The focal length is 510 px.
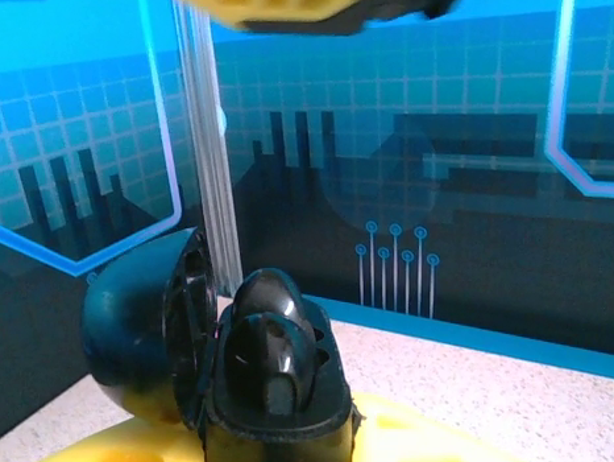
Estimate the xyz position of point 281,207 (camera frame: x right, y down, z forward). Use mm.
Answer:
(-43, -38, 840)

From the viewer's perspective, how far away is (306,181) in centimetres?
79.9

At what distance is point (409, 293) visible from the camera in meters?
0.786

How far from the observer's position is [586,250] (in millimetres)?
647

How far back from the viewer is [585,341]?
0.689 m

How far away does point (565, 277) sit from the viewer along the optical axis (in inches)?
26.40

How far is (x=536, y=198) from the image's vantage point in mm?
652

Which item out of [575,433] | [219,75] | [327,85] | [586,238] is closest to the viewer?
[575,433]

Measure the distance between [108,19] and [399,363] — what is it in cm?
59.0

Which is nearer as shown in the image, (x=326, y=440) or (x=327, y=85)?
(x=326, y=440)

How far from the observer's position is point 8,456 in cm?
54.9

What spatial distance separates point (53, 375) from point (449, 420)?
1.603 ft

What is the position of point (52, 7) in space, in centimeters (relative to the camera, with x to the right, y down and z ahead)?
(-30.2, -26.5, 58.7)

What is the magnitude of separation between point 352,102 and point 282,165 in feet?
0.510

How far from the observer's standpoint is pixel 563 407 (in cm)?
58.0

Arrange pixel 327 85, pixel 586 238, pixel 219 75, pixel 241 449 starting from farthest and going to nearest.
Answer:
pixel 219 75
pixel 327 85
pixel 586 238
pixel 241 449

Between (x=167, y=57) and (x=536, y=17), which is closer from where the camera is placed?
(x=536, y=17)

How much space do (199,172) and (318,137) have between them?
0.706 feet

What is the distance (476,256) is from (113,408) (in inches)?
20.23

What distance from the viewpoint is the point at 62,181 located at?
0.624 metres

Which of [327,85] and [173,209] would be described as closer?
[327,85]

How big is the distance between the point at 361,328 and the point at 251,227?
0.264 meters

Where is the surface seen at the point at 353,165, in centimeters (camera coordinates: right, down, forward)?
(6.6, -9.4, 75.1)
